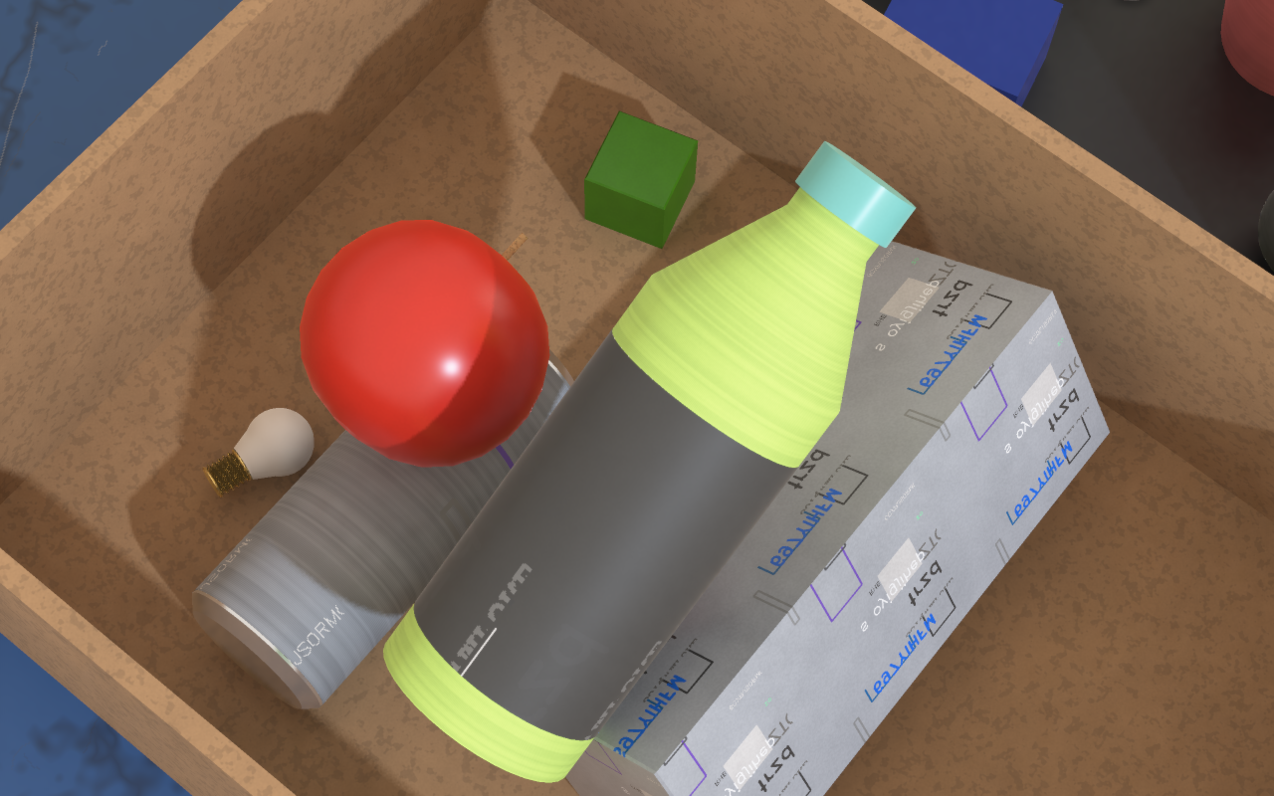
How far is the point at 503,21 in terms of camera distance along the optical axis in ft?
2.747

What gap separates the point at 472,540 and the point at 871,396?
0.464 ft

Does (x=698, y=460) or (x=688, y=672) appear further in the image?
(x=688, y=672)

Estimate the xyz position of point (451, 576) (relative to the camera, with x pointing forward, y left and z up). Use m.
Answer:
(0.619, 0.050, -0.048)

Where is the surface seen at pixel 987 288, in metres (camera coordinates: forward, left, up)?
(0.702, -0.107, 0.034)

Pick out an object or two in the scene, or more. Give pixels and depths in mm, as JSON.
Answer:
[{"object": "can", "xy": [347, 557], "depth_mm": 698}, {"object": "bulb", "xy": [265, 451], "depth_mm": 746}]

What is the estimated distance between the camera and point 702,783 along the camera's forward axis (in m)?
0.643

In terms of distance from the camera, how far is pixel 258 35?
707 mm

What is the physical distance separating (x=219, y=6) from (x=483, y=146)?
0.115m

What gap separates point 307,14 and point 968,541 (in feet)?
0.867

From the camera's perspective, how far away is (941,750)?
2.392 feet

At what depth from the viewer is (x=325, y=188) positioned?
0.808 m

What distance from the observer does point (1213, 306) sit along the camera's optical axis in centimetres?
68.8

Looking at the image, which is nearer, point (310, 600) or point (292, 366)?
point (310, 600)

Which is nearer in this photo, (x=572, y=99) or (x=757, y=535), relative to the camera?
(x=757, y=535)

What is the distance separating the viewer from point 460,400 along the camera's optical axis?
654mm

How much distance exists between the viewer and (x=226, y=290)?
791 mm

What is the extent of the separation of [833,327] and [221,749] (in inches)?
7.70
